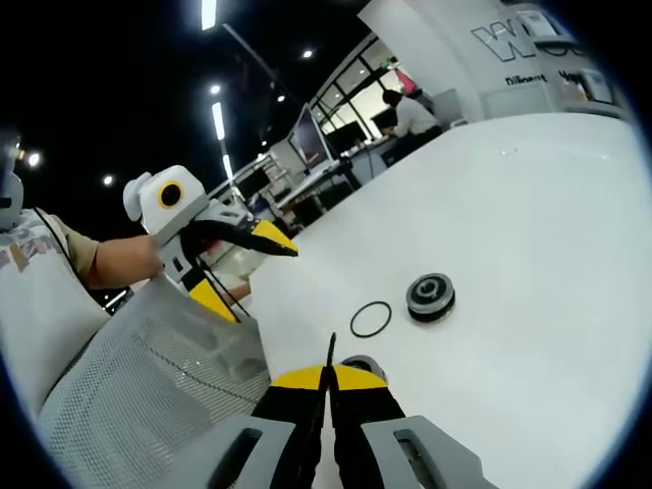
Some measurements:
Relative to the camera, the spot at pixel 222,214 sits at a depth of 209 mm.
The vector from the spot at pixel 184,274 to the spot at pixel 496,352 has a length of 253 mm.
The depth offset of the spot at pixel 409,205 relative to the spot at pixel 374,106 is -2661 mm.
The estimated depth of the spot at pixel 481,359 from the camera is 106 mm.
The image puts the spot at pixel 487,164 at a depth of 315 mm.
